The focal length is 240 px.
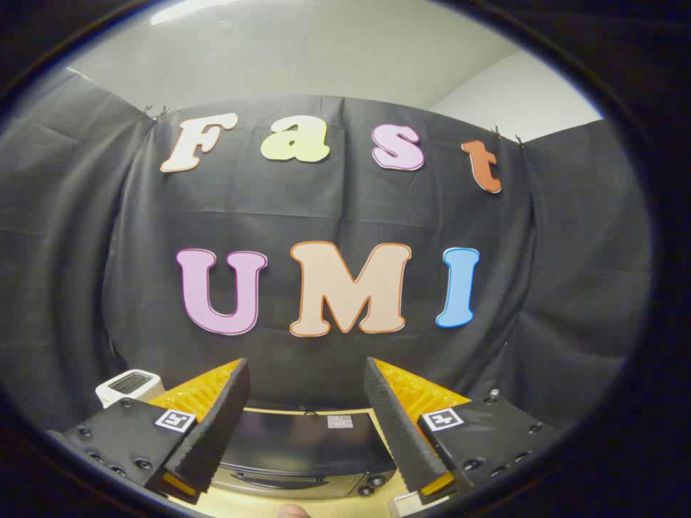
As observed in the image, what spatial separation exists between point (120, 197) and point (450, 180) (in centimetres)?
131.9

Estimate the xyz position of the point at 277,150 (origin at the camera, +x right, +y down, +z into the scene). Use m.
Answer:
(-0.221, -0.436, 0.711)

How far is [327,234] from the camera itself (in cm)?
69.7

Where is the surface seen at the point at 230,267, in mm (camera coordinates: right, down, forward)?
(-341, 29, 646)

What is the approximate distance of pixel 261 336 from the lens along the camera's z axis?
0.645 meters

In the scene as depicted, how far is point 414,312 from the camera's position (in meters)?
0.749

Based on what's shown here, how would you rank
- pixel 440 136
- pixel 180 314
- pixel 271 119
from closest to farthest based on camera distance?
pixel 180 314 < pixel 271 119 < pixel 440 136

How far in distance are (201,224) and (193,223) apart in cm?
3.2

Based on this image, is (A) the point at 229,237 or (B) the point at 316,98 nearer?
(A) the point at 229,237

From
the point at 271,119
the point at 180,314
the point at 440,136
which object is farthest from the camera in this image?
the point at 440,136

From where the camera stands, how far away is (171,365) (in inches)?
22.93

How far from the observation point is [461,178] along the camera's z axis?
837 millimetres

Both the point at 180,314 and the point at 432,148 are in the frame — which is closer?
the point at 180,314

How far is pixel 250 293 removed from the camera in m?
0.645

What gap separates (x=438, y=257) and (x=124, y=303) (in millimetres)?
1158

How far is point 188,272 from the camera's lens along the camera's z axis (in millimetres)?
622

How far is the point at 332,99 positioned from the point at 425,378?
52.18 inches

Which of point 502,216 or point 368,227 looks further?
point 502,216

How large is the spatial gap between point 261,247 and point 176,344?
49.0 centimetres

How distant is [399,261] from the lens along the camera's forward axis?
73.6cm

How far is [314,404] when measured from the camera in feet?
2.175

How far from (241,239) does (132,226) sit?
1.534 ft

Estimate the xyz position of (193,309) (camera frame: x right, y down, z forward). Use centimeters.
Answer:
(-47.2, 18.0, 61.6)
